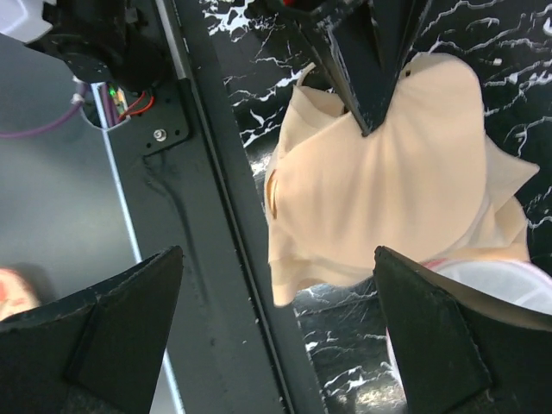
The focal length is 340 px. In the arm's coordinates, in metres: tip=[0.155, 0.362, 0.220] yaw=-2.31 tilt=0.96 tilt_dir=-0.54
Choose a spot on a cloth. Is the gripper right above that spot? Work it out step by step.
Cloth: pixel (424, 189)
Spot straight below the gripper: (306, 247)
Error right in the picture ≈ 0.072 m
Error up in the picture ≈ 0.036 m
Picture right, in the arm's axes = (cos(yaw), sin(yaw)) = (cos(-2.31), sin(-2.31)) = (-0.674, -0.739)
Picture up, in the arm's axes = (-sin(yaw), cos(yaw)) = (0.739, -0.674)
Move = error right * picture right + error up * picture up = 0.072 * (-0.674, -0.739) + 0.036 * (0.739, -0.674) = (-0.022, -0.077) m
Goal = tip + move = (0.155, 0.362) + (-0.022, -0.077) = (0.133, 0.285) m
Distance to move = sqrt((-0.022)^2 + (-0.077)^2) = 0.080 m
Lined up (within 0.02 m)? 0.080 >= 0.02, so no
